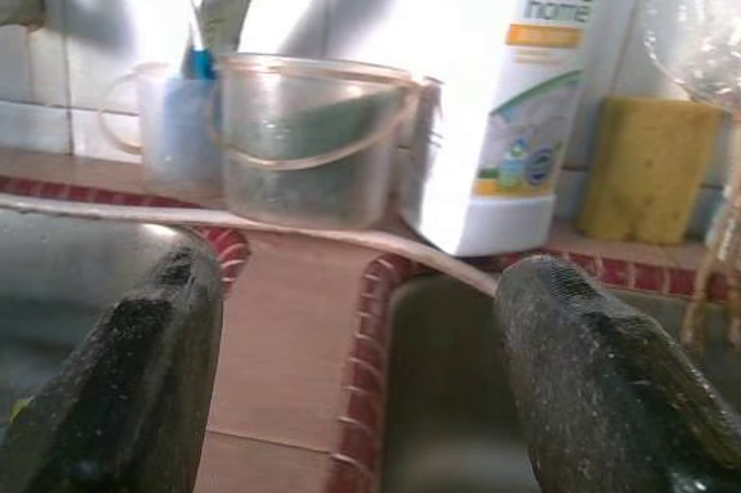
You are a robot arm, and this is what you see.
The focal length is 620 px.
Would the left-right distance between the yellow sponge and the white bottle seen at x=478, y=194 start shrinking if the yellow sponge rolled toward the right of the picture?
no

Which direction should a lid resting on the white bottle seen at x=478, y=194 be shifted in the image to cover the yellow sponge instead, left or right?
right

